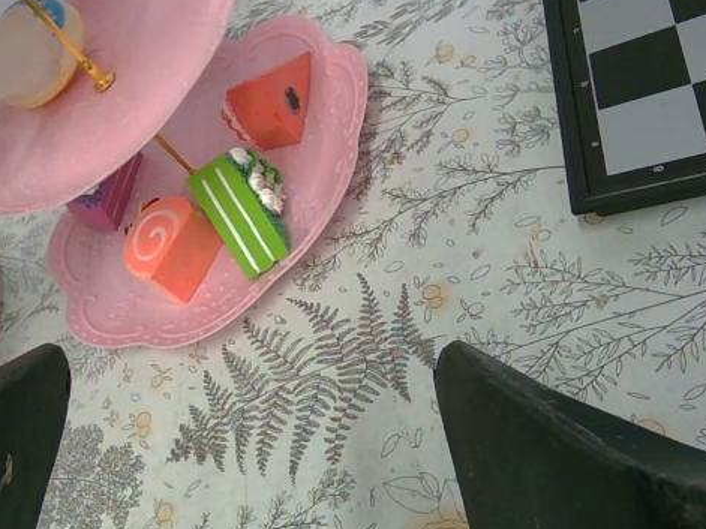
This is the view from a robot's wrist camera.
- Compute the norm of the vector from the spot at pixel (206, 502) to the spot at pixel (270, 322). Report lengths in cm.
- It comes to 10.0 cm.
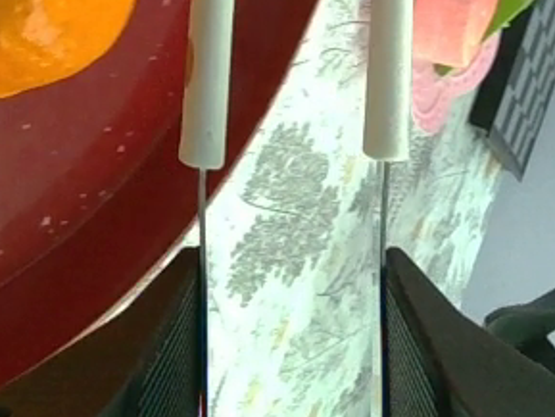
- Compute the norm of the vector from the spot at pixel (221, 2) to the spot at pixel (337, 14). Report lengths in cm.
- It comes to 24.8 cm.
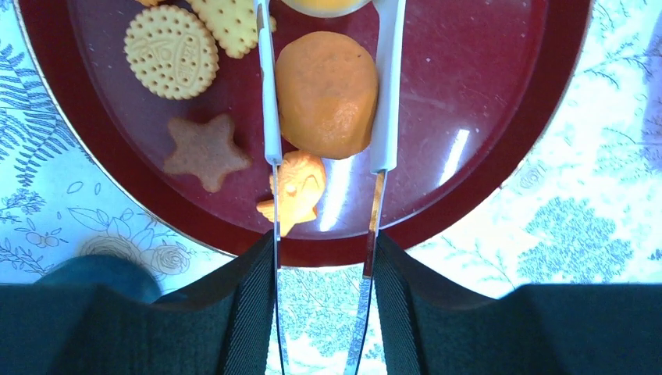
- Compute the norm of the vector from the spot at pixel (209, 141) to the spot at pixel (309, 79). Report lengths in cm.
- It comes to 9.3 cm.
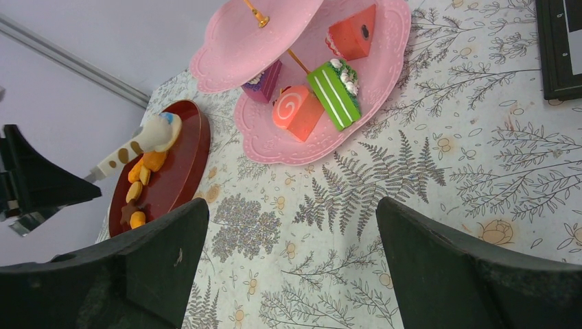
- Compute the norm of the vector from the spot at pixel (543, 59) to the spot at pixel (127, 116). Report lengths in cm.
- It comes to 88.8 cm.
